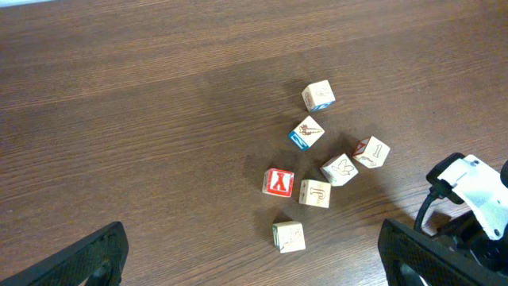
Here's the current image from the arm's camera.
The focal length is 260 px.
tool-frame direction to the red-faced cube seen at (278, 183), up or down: down
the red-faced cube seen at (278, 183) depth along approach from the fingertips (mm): 188
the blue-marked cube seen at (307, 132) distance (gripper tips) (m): 0.250
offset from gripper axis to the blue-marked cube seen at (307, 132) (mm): right by 67 / down by 61
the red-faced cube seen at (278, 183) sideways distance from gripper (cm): right by 2.8
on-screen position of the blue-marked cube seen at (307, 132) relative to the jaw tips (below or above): above
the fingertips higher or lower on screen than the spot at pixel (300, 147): lower
